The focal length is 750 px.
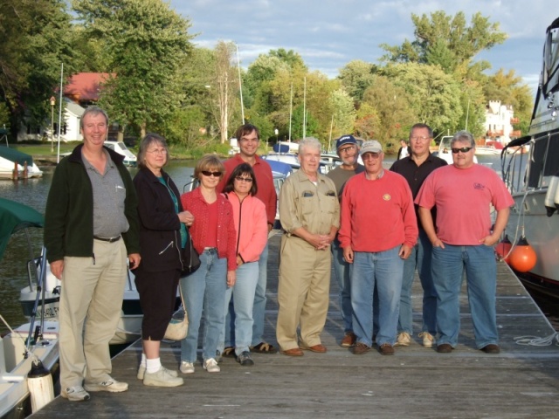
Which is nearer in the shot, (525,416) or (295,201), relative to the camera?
(525,416)

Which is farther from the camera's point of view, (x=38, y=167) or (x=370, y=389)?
(x=38, y=167)

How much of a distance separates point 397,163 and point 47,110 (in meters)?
51.9

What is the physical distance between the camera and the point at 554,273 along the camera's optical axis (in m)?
12.4

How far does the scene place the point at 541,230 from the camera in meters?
12.3

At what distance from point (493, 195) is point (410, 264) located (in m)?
1.08

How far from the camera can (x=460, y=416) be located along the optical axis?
17.7ft

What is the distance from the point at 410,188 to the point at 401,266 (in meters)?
0.73

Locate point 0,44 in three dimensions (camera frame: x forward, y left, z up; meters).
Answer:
(45.47, 16.87, 9.96)

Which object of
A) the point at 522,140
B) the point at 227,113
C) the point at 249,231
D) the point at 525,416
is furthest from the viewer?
the point at 227,113

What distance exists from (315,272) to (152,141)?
80.6 inches

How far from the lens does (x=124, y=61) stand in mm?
59500

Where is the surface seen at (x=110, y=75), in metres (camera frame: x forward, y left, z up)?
(62.28, 14.00, 11.10)

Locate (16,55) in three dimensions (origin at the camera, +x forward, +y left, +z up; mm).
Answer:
(46469, 16273, 9527)

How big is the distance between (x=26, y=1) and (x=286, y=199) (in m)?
45.5

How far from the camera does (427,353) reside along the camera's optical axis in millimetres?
7098

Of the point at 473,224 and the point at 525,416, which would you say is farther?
the point at 473,224

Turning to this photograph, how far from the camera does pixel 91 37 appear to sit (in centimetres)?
6241

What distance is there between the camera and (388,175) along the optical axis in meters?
6.78

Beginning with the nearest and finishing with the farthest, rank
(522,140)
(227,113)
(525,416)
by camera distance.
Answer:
1. (525,416)
2. (522,140)
3. (227,113)

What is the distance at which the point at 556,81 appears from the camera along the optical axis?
12781 millimetres

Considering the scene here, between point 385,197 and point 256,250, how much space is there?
1.25 metres

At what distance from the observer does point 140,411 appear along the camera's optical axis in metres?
5.47
